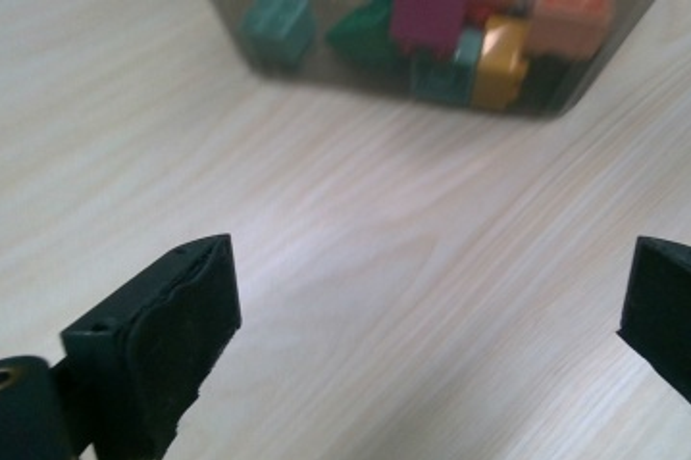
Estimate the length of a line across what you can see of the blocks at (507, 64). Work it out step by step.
Actual span ≈ 2.3 cm
Opposite edges: (479, 59), (526, 68)
Span in pixels = √((526 - 479)² + (68 - 59)²) = 48 px
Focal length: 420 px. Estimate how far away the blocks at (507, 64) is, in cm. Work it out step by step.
Distance from the camera = focal length × actual span / span in pixels = 420 × 2.3 / 48 = 20.1 cm
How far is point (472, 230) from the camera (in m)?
0.20
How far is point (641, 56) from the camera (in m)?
0.25
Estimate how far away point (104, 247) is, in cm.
19.7
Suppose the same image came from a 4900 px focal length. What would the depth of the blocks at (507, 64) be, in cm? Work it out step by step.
Distance from the camera = focal length × actual span / span in pixels = 4900 × 2.3 / 48 = 234.8 cm
